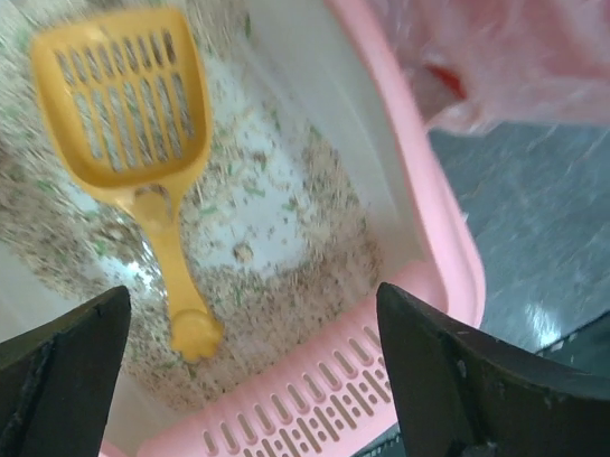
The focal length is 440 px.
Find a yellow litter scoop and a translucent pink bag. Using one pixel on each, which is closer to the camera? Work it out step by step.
Yellow litter scoop: at (123, 100), depth ≈ 29.8 cm
Translucent pink bag: at (494, 47), depth ≈ 16.4 cm
Depths: 16.4 < 29.8
Closer to the camera: translucent pink bag
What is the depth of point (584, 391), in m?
0.065
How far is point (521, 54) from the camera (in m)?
0.152
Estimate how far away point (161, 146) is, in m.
0.311
